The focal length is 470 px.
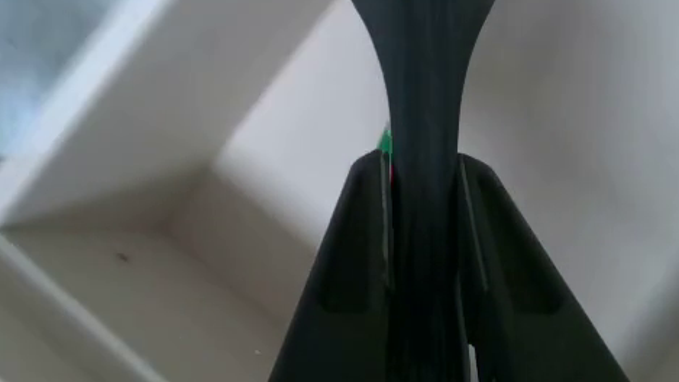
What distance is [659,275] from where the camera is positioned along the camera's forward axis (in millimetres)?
308

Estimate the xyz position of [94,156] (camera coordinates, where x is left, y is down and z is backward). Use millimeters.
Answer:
(127, -18, -260)

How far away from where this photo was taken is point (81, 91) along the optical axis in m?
0.23

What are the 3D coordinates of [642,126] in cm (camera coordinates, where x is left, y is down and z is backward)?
(-21.5, -4.6, -31.5)

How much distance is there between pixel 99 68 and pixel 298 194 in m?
0.16

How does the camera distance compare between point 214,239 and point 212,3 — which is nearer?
point 212,3

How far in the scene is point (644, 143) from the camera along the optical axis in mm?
314

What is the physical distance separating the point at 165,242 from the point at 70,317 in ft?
0.44

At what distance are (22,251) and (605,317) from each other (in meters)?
0.35

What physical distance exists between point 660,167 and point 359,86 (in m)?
0.22

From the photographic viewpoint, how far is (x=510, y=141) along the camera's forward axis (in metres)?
0.33

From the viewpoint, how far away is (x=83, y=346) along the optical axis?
0.22m

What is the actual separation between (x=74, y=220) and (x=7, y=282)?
62 millimetres

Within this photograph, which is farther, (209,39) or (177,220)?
(177,220)

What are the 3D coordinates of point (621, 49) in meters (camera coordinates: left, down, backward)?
(-0.203, -0.102, -0.318)

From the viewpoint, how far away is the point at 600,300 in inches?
12.41

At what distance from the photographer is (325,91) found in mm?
357

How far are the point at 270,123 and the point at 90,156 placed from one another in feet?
0.44

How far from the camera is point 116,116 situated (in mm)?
254

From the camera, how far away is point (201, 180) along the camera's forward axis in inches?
14.67
